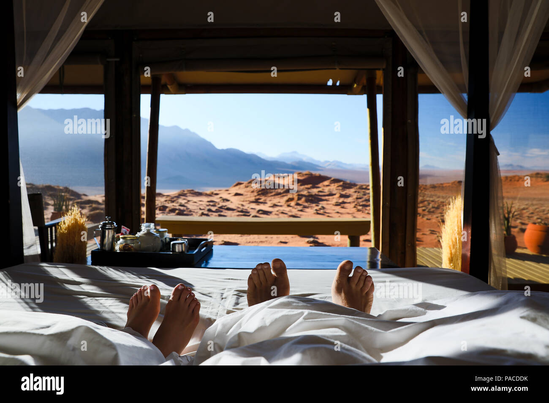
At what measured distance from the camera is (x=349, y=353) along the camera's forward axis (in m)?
0.75

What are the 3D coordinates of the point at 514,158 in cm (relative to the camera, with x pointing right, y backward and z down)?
(198, -318, -36)

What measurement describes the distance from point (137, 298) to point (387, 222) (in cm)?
277

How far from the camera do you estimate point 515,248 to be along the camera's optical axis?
3301mm

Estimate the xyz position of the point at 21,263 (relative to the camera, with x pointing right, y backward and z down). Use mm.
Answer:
(-1343, -2039, 330)

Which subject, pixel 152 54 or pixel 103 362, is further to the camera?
pixel 152 54

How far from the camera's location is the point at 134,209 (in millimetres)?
3658

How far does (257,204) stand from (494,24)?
377 inches

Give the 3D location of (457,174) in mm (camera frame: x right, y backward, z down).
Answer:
(1672, -3504, -248)

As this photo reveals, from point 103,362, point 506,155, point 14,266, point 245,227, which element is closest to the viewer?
point 103,362

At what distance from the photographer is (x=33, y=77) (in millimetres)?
2195

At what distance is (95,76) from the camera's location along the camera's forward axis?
3711 mm

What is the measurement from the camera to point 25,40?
7.14 feet

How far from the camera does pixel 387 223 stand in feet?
11.8

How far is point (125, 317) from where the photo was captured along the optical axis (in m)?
1.30

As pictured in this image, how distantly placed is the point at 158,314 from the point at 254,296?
14.4 inches

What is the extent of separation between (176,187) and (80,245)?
9.65 metres

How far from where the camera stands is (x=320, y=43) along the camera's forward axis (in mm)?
3553

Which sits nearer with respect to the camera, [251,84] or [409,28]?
[409,28]

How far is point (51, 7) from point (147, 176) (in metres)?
1.77

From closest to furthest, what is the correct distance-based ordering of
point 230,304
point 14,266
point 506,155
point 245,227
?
point 230,304 < point 14,266 < point 506,155 < point 245,227

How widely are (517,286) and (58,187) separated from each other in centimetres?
429

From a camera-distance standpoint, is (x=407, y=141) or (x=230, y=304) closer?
(x=230, y=304)
